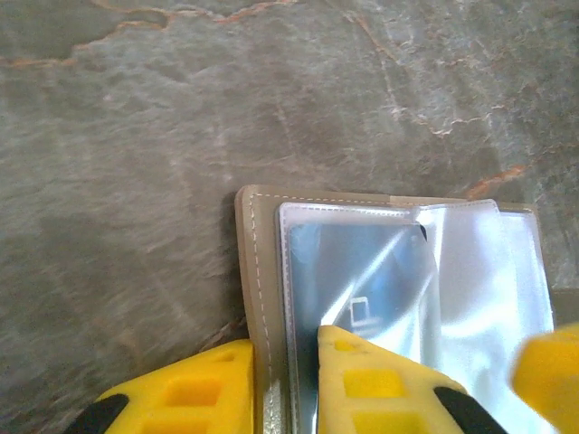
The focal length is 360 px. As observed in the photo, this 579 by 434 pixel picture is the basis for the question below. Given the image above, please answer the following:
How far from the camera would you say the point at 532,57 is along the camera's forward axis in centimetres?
19.3

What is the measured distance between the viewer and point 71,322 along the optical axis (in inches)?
2.93

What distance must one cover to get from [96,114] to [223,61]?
0.04m

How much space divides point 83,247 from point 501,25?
21.3cm

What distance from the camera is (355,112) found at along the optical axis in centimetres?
12.2

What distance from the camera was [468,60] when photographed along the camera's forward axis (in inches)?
6.33

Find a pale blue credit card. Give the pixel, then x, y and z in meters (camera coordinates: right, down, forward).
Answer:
[362,271], at (0.024, 0.016, 0.109)

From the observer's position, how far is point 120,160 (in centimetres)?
8.3

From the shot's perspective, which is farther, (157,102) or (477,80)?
(477,80)

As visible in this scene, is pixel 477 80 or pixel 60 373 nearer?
pixel 60 373

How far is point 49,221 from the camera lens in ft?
0.24

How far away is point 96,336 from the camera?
7.7cm

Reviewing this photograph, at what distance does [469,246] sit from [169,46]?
0.414 feet

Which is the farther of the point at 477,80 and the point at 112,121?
the point at 477,80

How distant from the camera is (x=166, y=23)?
0.09m

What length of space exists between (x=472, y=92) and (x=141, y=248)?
0.509 feet

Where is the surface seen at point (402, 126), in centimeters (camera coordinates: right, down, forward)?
(4.4, -3.4, 13.3)

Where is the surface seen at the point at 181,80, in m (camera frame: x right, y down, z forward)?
(-0.027, -0.036, 0.092)
